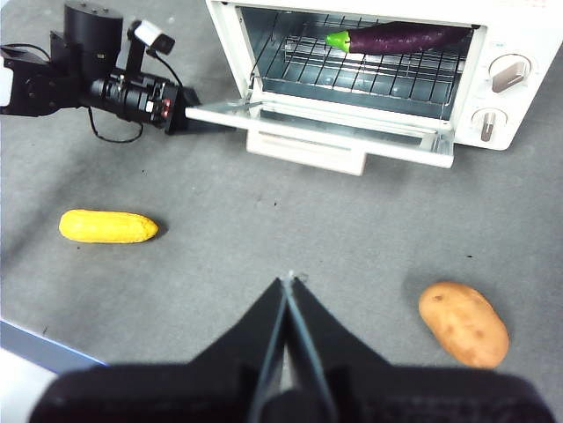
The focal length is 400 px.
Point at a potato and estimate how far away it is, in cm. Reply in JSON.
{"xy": [464, 323], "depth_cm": 38.0}
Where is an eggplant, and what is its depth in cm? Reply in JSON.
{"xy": [400, 37], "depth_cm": 50.2}
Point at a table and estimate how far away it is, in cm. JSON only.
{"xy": [265, 239], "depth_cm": 51.5}
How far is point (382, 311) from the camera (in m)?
0.451
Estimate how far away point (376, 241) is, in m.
0.491
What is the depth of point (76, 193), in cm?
59.6
